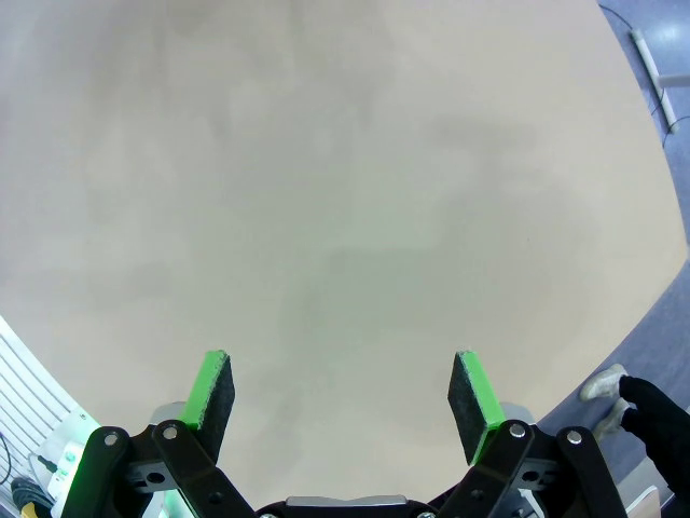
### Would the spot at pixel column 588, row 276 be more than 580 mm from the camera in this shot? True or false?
false

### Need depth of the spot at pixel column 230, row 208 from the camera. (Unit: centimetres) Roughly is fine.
25 cm

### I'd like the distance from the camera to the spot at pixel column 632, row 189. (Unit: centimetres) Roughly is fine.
31 cm

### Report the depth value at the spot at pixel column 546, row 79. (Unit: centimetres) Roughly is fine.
26 cm

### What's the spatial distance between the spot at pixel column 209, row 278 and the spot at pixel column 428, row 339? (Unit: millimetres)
174 mm

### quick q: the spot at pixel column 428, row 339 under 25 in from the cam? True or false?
true

